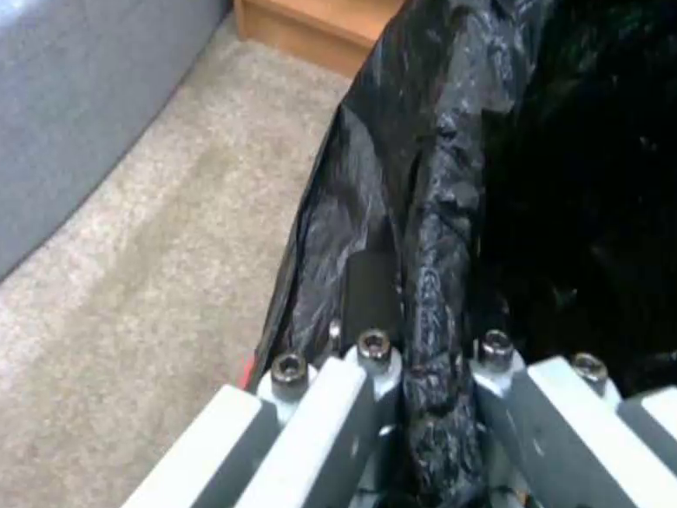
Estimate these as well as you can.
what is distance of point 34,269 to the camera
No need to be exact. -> Estimated at 451 millimetres.
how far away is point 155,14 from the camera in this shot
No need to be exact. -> Its depth is about 532 millimetres.
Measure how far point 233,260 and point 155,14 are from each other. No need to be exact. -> 259 millimetres or so.
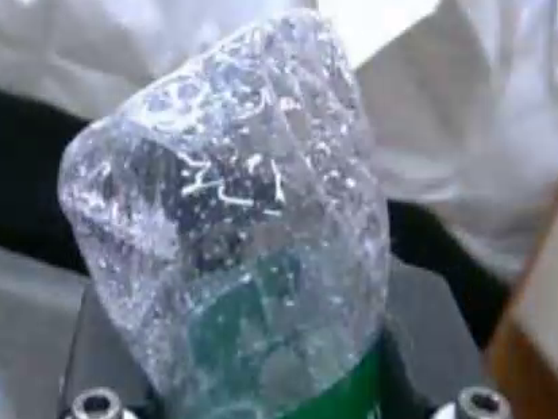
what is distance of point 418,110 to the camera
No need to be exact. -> Estimated at 620 millimetres.
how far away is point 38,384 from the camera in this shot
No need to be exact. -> Its depth is about 638 millimetres.
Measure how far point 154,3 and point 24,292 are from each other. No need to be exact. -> 246 millimetres or so.
